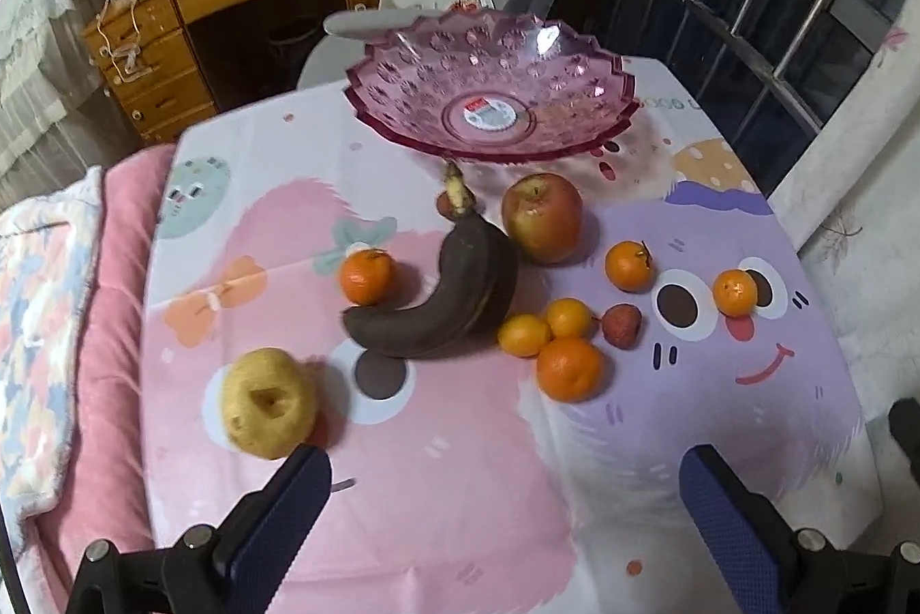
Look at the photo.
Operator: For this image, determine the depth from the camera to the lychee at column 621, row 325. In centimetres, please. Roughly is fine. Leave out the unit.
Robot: 29
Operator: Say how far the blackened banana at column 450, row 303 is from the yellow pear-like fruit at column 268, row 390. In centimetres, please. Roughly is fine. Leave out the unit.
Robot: 13
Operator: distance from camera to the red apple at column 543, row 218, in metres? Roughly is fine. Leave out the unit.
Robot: 0.29
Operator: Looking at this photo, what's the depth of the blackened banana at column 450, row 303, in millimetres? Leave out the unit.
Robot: 259
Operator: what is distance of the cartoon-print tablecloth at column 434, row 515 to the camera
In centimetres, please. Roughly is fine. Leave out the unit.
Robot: 26
